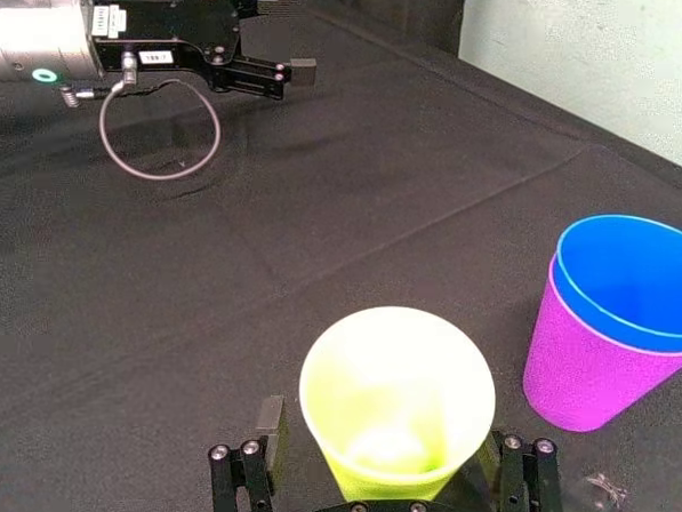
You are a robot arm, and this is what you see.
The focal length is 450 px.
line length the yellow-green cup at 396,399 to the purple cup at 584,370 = 7.6 cm
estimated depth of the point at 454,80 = 50.9 cm
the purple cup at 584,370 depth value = 17.6 cm
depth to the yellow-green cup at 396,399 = 18.3 cm
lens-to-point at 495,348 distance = 25.1 cm
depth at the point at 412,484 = 13.8 cm
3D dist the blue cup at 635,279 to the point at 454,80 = 37.5 cm
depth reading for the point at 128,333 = 26.6 cm
